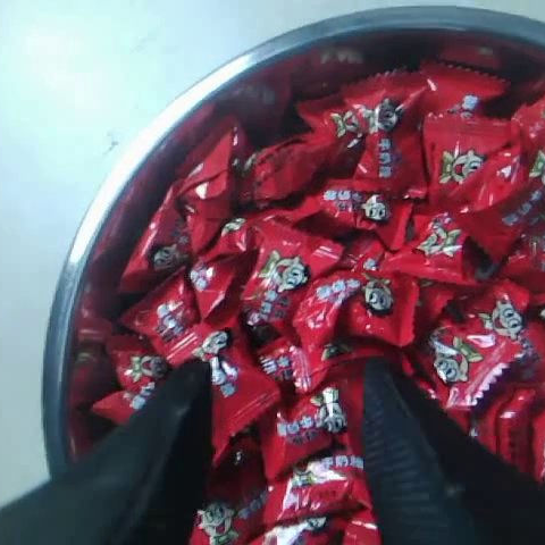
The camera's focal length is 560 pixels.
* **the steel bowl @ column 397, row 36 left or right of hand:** right
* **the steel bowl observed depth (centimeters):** 18.2
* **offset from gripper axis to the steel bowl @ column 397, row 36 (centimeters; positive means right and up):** 3.6, 7.2
